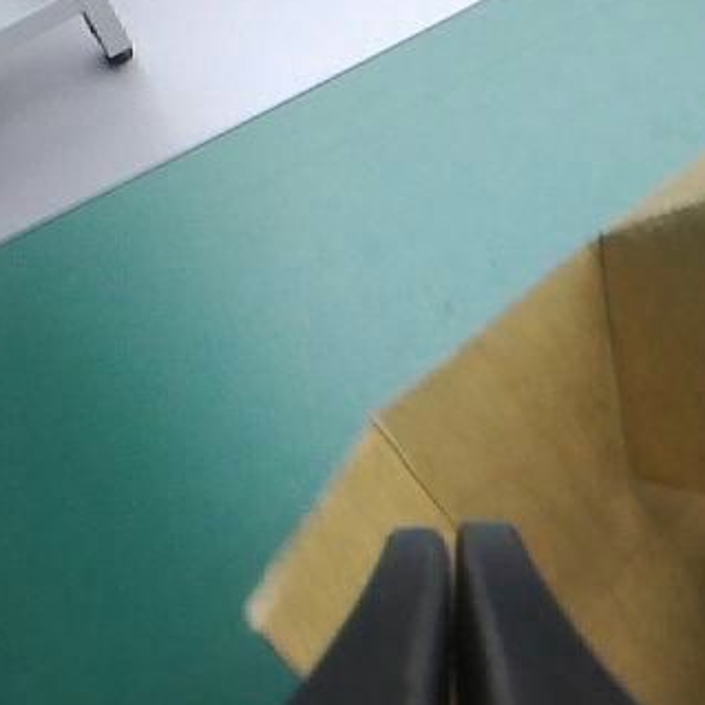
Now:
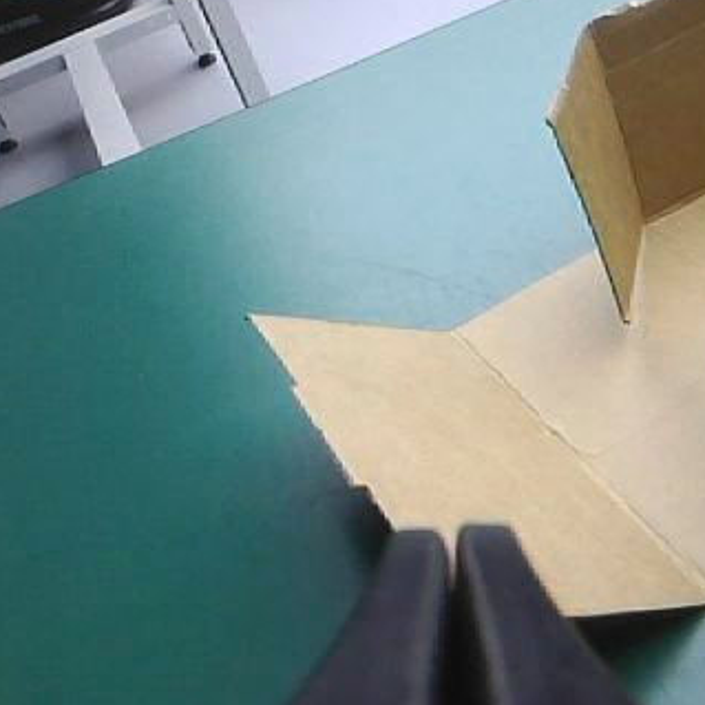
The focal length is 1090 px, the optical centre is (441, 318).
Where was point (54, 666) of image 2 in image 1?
out of view
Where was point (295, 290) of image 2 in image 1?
[274, 491]
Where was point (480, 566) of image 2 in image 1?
on the gripper
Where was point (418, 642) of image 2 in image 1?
on the gripper
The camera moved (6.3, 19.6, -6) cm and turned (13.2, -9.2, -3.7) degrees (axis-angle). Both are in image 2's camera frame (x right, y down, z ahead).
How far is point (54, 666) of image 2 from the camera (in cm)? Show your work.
Match in image 1: out of view, so can't triangulate
Depth by eye ~ 37.7 cm
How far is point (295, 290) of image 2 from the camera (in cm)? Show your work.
Match in image 1: (274, 491)
Lens distortion: small
With the camera's turn undone = (274, 491) rotated by (-13.2, 9.2, 3.7) degrees = (426, 753)
Parallax in y = 753 - 290 = 463 px
Pixels from centre = 753 - 318 = 435 px
Depth = (focal length * move down - pixels from centre * move ahead) / parallax = (1090 * 19.6 - 435 * (-6)) / 463 = (21364 - (-2610)) / 463 = 23974 / 463 = 51.8 cm
